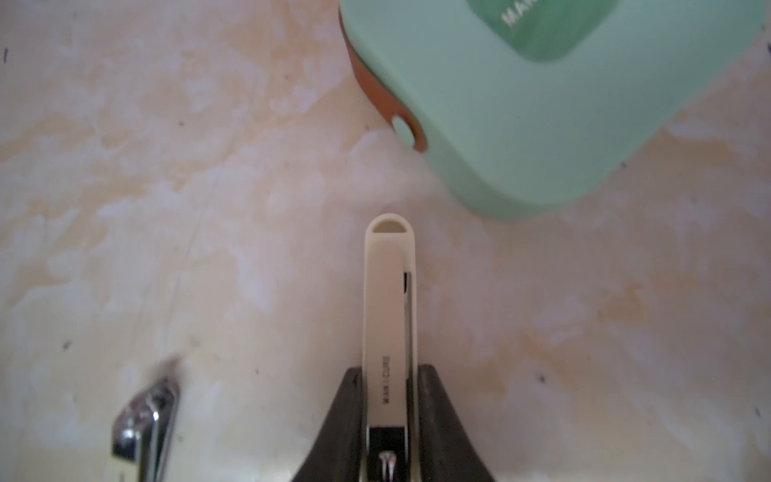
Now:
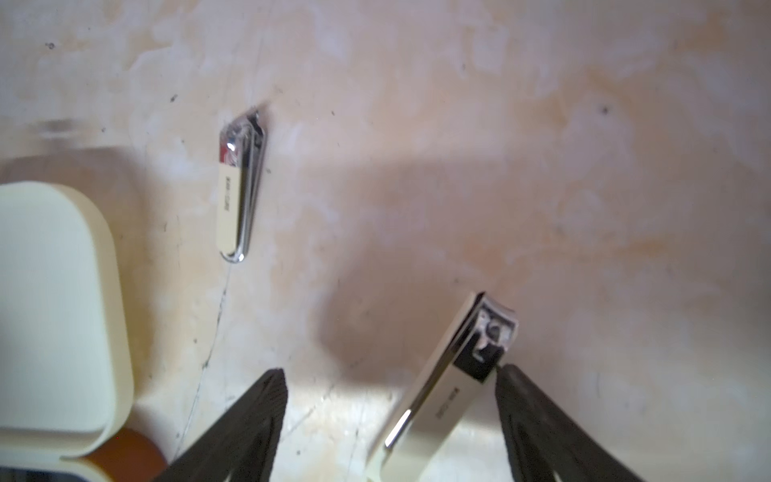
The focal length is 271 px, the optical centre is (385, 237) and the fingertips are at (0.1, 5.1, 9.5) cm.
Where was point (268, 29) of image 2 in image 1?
[185, 272]
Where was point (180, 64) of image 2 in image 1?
[78, 304]
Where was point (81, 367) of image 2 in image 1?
out of view
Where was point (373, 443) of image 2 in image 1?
out of view
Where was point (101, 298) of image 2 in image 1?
out of view
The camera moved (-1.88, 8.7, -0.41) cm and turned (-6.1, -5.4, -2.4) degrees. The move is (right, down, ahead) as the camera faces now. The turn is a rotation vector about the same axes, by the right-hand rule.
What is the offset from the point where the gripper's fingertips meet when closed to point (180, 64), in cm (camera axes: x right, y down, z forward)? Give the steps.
Match in image 1: (78, 304)
Lens distortion: small
Without the rotation = (78, 304) rotated by (6.1, 5.4, 2.4) degrees = (134, 258)
Parallax in y = 258 - 64 = 194 px
Pixels from centre = 258 - 237 = 21 px
Depth = (focal length * move down - pixels from centre * move ahead) / parallax = (271 * 8.7 - 21 * (-0.41)) / 194 = (2357.7 - (-8.61)) / 194 = 2366.31 / 194 = 12.2 cm
Right of the camera: about -9.3 cm
Down from the camera: about -7.3 cm
Offset = (right, down, depth) - fingertips = (-9.3, -7.3, 12.2) - (0.1, 5.1, 9.5) = (-9.4, -12.4, 2.7) cm
If I closed now, would that point be between the fingertips? no
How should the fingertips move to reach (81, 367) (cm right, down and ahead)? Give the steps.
Match in image 1: out of view, so can't triangulate
Depth: about 13.2 cm
Right of the camera: about -14.9 cm
Down from the camera: about 5.9 cm
Offset = (right, down, depth) - fingertips = (-14.9, 5.9, 13.2) - (0.1, 5.1, 9.5) = (-15.0, 0.8, 3.7) cm
If I closed now, would that point be between the fingertips? no
